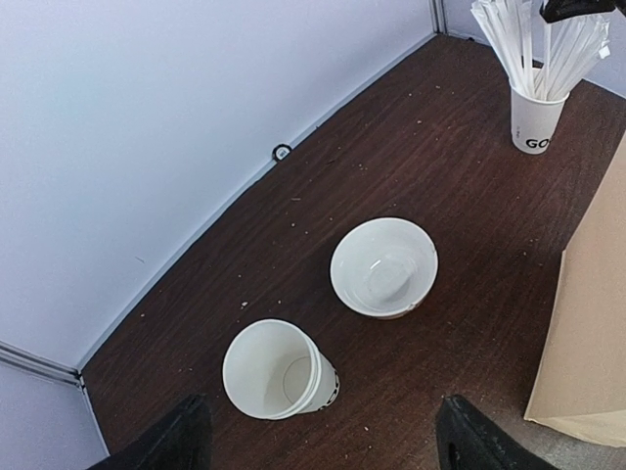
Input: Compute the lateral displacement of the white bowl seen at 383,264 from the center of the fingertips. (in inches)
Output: right: 2.8 in
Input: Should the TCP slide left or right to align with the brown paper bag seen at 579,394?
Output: right
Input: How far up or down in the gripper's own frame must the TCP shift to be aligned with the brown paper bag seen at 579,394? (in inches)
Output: down: 3.0 in
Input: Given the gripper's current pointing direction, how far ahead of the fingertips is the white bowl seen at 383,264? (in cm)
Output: 28.9 cm
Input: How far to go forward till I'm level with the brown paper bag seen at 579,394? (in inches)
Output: 1.8 in
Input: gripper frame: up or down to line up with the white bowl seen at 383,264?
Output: down
